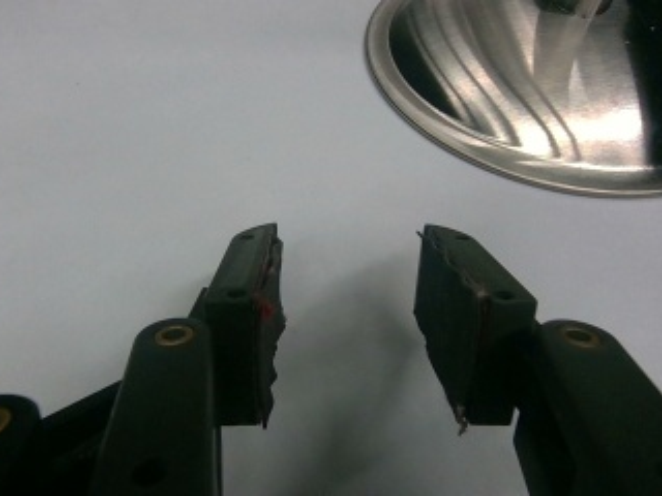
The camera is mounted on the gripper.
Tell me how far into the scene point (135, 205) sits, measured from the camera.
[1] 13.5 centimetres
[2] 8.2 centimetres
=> [1] 13.5 centimetres
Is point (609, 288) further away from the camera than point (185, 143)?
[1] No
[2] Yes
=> [1] No
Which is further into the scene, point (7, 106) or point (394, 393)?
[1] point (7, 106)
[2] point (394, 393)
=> [1] point (7, 106)
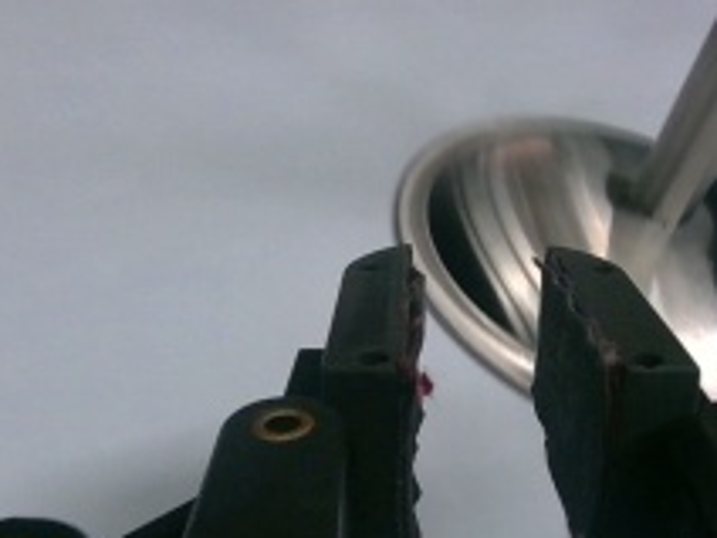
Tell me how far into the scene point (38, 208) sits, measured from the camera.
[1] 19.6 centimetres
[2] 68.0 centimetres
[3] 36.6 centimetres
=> [1] 19.6 centimetres
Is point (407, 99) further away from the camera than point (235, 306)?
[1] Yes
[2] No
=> [1] Yes
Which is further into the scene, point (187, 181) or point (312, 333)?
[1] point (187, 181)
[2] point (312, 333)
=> [1] point (187, 181)
